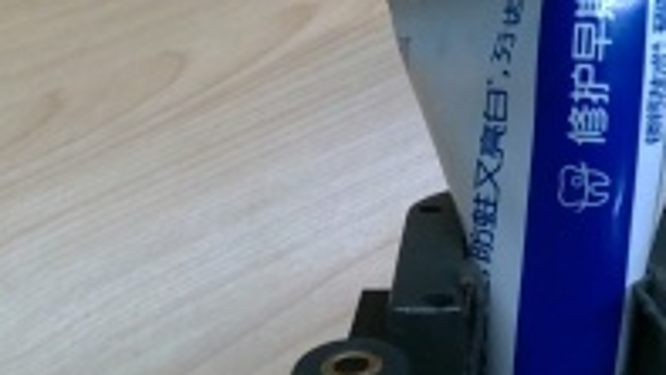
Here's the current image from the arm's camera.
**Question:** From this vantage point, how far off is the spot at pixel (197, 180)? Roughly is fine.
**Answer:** In camera coordinates, the spot at pixel (197, 180) has a depth of 25 cm.

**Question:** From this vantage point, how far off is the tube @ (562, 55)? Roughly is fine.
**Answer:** In camera coordinates, the tube @ (562, 55) has a depth of 8 cm.

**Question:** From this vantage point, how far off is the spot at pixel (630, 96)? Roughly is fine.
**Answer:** In camera coordinates, the spot at pixel (630, 96) has a depth of 7 cm.

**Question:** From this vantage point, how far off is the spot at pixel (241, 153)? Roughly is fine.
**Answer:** In camera coordinates, the spot at pixel (241, 153) has a depth of 26 cm.

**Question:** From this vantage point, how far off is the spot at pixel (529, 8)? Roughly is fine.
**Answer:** In camera coordinates, the spot at pixel (529, 8) has a depth of 8 cm.

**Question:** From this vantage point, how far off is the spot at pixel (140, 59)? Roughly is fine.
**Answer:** In camera coordinates, the spot at pixel (140, 59) has a depth of 27 cm.

